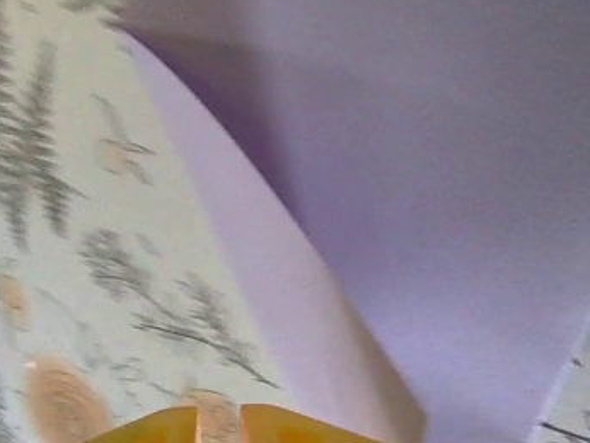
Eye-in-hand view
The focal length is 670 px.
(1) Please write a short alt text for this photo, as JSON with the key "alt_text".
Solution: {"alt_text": "Purple sheet with a curled edge on a pale surface with a leafy print, seen above two yellow gripper tips"}
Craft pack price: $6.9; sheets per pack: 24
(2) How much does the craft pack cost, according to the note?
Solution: $6.9
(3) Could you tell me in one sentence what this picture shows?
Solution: A blurry close-up shows a plain purple sheet with one edge curled or folded over, lying on a pale surface printed with leaves and sprigs, with yellow gripper tips at the bottom.
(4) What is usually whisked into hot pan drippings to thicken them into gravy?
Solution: Flour or cornstarch
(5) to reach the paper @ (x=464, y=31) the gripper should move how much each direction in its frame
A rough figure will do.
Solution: 4 cm right, 5 cm up, 3 cm forward
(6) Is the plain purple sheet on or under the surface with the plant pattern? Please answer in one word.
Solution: On
